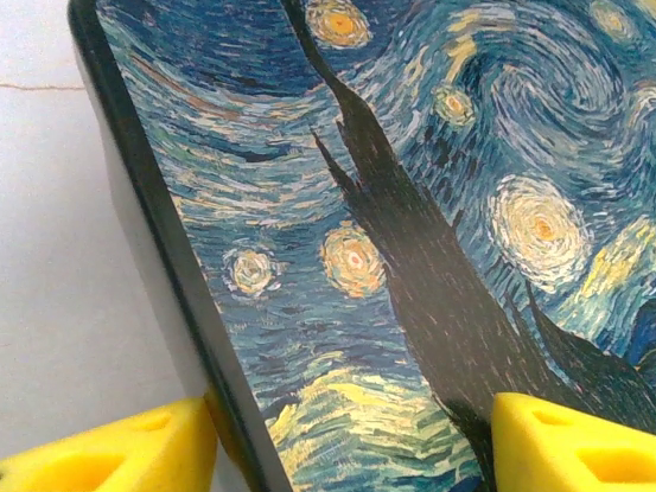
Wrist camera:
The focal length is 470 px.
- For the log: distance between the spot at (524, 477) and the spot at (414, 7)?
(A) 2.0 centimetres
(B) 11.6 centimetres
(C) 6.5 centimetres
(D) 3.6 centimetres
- B
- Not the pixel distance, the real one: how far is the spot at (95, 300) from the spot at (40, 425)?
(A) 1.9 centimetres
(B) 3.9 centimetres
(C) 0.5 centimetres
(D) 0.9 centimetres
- B
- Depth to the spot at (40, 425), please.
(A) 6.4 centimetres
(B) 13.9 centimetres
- B
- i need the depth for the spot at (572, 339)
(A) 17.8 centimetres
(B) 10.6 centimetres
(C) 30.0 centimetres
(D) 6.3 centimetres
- B
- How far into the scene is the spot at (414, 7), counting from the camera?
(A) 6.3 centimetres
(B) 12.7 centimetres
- B
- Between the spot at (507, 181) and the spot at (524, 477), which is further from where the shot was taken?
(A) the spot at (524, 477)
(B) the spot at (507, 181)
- B
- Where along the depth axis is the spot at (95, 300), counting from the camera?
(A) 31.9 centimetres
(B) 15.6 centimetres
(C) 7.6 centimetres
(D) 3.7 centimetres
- B
